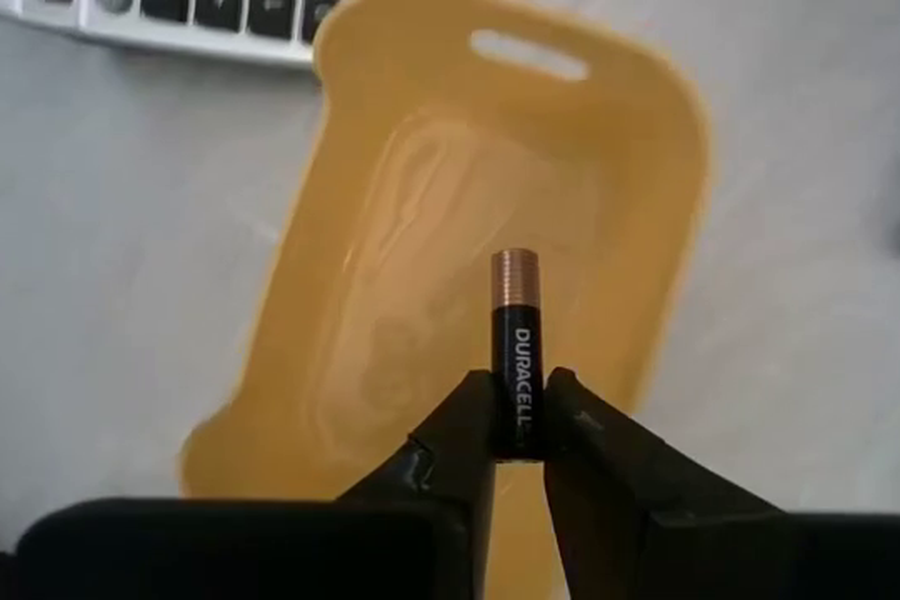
1. What is the maximum extent of the small dark copper-ended battery at column 517, row 280? No need to be exact.
4 centimetres
2. ok so the small dark copper-ended battery at column 517, row 280 and the yellow tray, which one is further away from the camera in this shot
the yellow tray
3. Straight-line distance, the yellow tray at column 487, row 155 to the small dark copper-ended battery at column 517, row 280? No need to be exact.
9 centimetres
